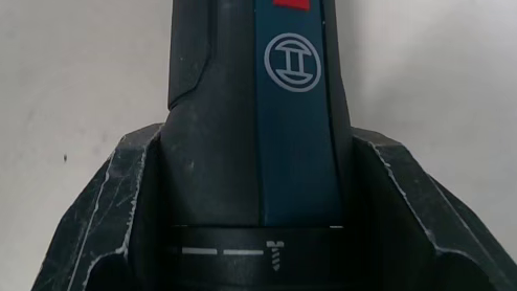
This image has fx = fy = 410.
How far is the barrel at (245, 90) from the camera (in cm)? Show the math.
Physical span ≈ 3.5 cm
Edges: (169, 91), (344, 90)
Span in the image = √((344 − 169)² + (91 − 90)²) = 175 px
Distance from the camera = focal length × physical span ÷ span in the image = 410 × 3.5 ÷ 175 = 8.2 cm
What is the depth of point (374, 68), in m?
0.110
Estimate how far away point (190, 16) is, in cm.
8.6
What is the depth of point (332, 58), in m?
0.082
